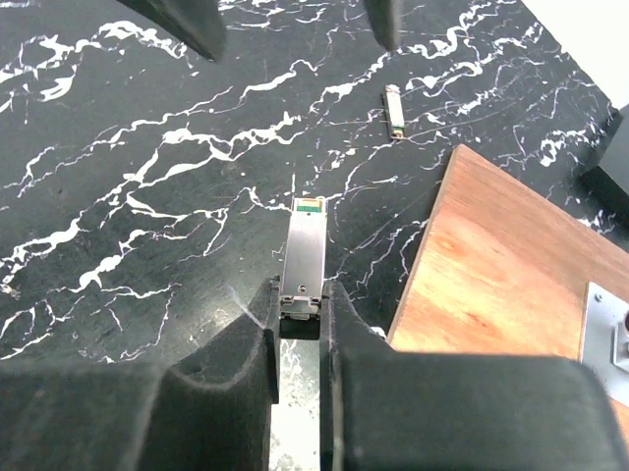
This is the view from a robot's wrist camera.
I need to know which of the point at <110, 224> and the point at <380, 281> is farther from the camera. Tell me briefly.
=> I'd go with the point at <380, 281>.
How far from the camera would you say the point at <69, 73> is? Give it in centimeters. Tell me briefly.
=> I'd say 32.3 cm.
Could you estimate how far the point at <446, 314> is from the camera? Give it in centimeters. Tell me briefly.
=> The depth is 33.8 cm.
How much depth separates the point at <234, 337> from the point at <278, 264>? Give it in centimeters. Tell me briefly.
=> 22.9 cm more distance.
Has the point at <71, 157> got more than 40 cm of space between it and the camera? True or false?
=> False
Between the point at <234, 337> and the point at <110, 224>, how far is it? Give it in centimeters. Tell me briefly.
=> I'd say 23.6 cm.
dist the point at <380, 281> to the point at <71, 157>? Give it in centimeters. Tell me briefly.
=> My estimate is 24.6 cm.
